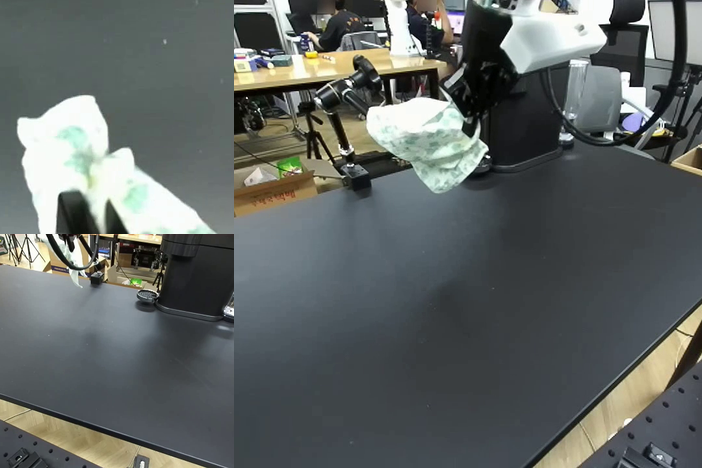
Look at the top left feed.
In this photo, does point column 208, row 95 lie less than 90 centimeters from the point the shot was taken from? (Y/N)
Y
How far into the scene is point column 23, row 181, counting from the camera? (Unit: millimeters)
444 millimeters
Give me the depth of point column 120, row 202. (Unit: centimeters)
16.5 centimeters
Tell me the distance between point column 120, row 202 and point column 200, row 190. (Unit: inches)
12.5 inches
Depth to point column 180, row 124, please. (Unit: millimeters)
431 millimeters
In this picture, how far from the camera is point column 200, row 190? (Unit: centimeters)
47.4 centimeters
